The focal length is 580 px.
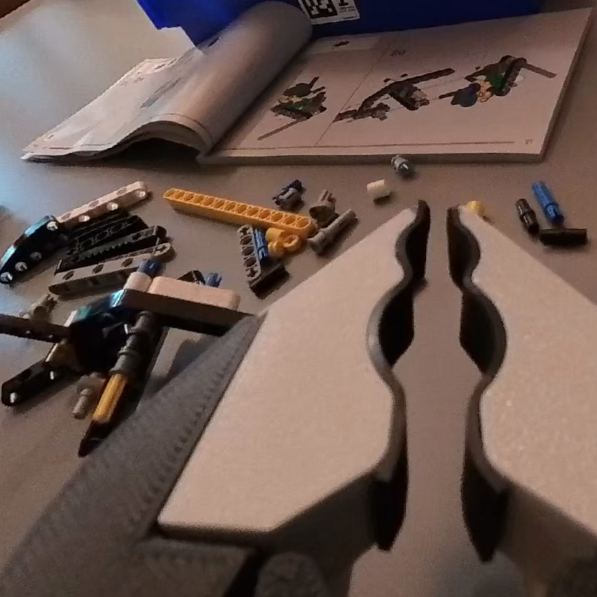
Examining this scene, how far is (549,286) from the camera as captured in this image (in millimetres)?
95

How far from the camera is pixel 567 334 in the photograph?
85 mm

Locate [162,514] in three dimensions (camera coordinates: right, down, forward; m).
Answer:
(-0.014, 0.024, 0.073)

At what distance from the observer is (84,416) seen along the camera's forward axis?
0.234 meters

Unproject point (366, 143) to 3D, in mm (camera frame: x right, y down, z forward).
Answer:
(36, -77, 279)

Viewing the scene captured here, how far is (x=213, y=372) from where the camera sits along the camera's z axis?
9.1 cm

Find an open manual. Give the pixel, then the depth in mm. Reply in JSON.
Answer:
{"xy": [406, 87], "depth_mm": 299}

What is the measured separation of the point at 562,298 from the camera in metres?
0.092

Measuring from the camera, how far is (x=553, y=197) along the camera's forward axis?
0.668 feet

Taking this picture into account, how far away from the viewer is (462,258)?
4.73 inches

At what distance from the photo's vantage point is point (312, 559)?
7.1cm
